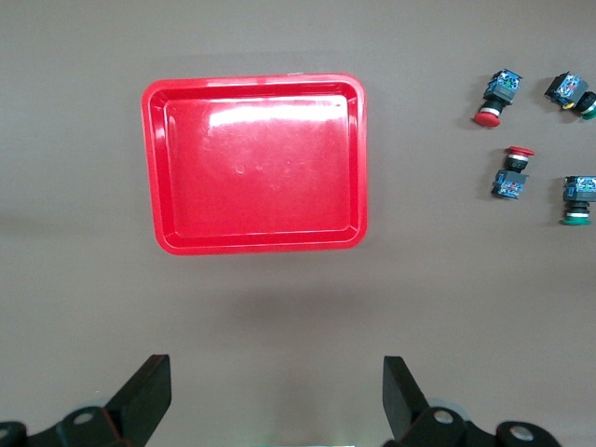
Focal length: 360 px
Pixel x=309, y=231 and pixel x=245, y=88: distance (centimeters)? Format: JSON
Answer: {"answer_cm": 23.8}
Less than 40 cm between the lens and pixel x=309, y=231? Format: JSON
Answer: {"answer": false}
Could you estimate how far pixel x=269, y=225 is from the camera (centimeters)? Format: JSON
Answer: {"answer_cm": 58.5}
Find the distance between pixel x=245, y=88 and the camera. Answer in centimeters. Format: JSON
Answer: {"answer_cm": 52.8}
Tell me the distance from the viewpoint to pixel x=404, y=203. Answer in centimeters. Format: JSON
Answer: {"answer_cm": 58.6}
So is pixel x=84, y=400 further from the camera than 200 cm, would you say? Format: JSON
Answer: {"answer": false}
